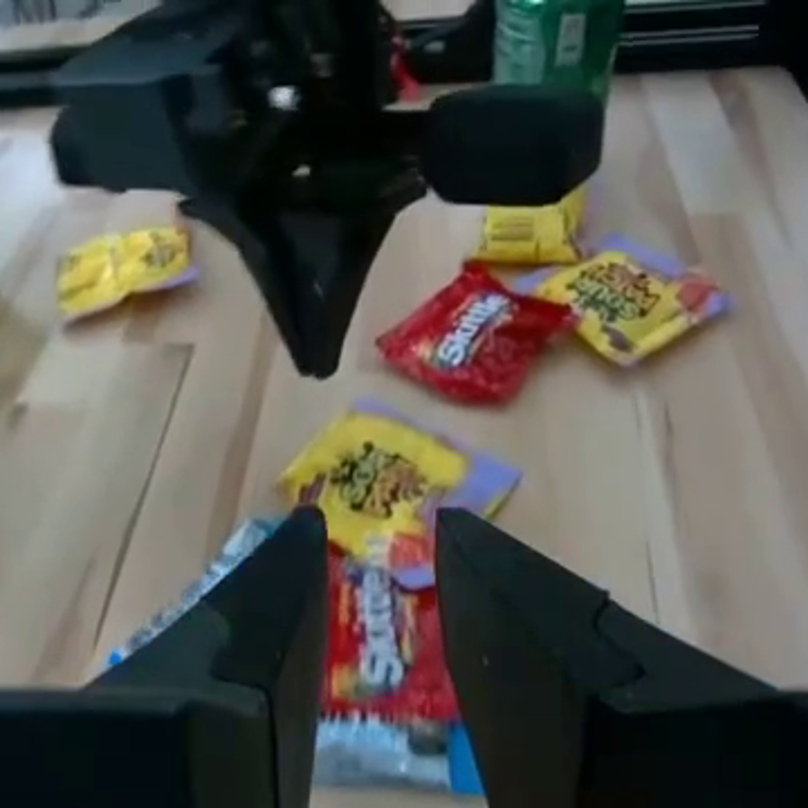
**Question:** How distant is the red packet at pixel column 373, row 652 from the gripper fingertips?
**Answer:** It's 154 millimeters.

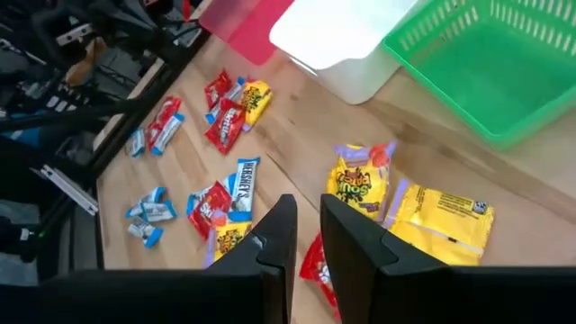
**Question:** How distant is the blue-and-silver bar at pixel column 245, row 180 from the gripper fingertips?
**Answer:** It's 260 millimeters.

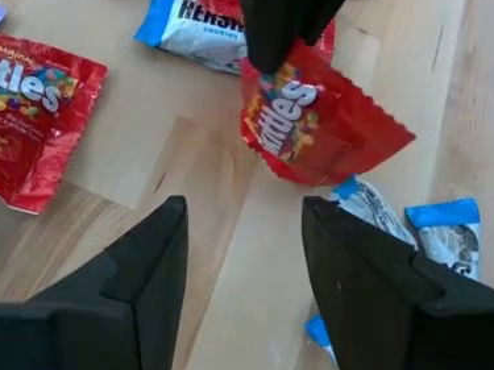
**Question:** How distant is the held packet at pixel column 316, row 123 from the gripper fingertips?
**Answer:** It's 50 millimeters.

